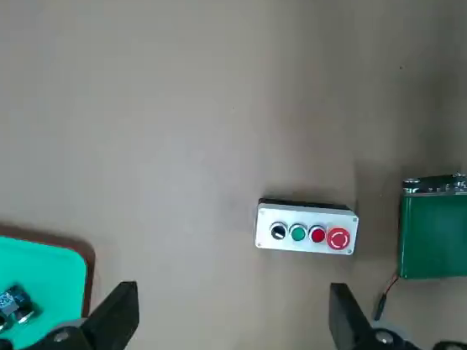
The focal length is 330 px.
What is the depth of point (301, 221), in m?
0.549
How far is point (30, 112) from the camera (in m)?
0.575
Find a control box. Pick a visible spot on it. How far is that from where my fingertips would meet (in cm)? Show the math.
Where the fingertips would meet: at (236, 288), depth ≈ 15.6 cm
Control box: at (306, 227), depth ≈ 55.0 cm
Forward = object depth − fingertip depth = 55.0 − 15.6 = 39.4 cm
Right of the fingertips ≈ 9.8 cm
Down from the fingertips ≈ 2.4 cm
Distance = √(forward² + right² + down²) = √(39.4² + 9.8² + 2.4²) = 40.7 cm
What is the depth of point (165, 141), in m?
0.587
